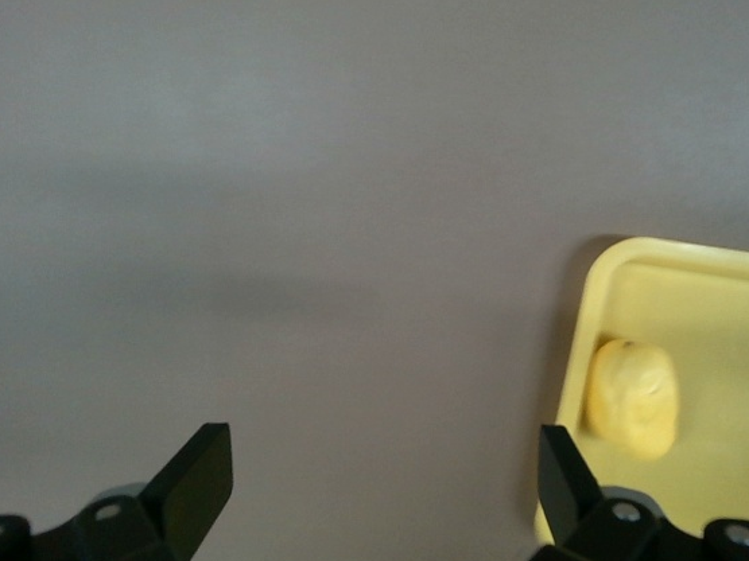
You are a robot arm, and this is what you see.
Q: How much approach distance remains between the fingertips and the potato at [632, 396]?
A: 20.4 cm
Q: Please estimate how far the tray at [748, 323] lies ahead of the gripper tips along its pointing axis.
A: 22.2 cm
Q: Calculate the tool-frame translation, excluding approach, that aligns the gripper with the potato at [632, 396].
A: right by 16.3 cm, then down by 5.2 cm
